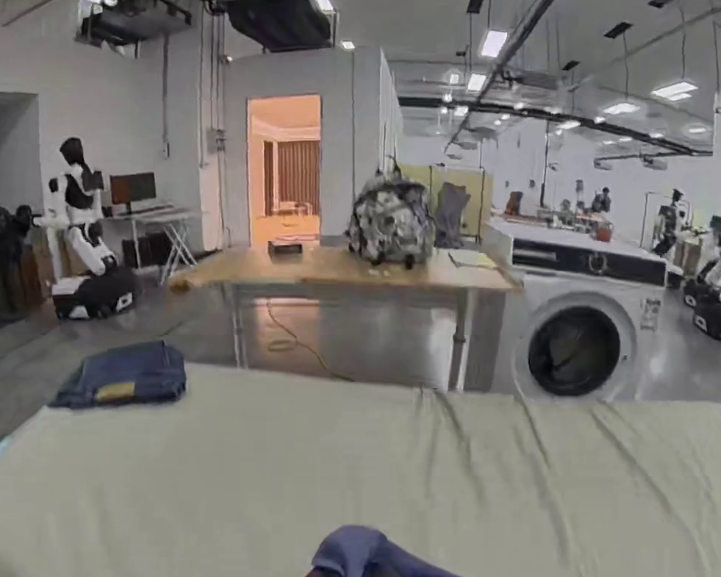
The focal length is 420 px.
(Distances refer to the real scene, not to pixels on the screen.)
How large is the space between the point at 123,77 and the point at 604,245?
6.038 metres

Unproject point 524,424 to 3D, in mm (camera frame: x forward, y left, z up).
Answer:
(703, -305, -238)

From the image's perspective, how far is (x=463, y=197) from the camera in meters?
5.787

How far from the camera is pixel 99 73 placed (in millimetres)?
4389

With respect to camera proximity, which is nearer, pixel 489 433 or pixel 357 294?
pixel 489 433

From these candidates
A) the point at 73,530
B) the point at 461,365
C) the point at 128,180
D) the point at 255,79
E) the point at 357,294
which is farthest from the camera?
the point at 255,79

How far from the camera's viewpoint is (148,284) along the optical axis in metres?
4.382

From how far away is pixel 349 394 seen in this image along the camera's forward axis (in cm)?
79.6

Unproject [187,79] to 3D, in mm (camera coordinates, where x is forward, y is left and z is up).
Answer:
(5259, 2352, 3074)

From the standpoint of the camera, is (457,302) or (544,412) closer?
(544,412)

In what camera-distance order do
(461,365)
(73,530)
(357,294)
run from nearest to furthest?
(73,530) < (357,294) < (461,365)

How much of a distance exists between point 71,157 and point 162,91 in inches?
119.41

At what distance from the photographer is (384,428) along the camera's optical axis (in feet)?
2.229

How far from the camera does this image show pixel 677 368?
260.0 centimetres

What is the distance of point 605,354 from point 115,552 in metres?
1.552

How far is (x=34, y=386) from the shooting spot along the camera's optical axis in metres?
1.957

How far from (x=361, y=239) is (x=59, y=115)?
15.162 feet

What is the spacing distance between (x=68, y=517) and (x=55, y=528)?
2.5cm

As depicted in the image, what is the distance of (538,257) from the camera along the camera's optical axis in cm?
125.7

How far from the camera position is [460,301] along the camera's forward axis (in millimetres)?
1299

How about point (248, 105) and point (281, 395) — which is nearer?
point (281, 395)

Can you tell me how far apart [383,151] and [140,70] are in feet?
12.587

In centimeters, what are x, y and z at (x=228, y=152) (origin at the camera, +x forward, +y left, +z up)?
(617.8, 198.1, 217.6)
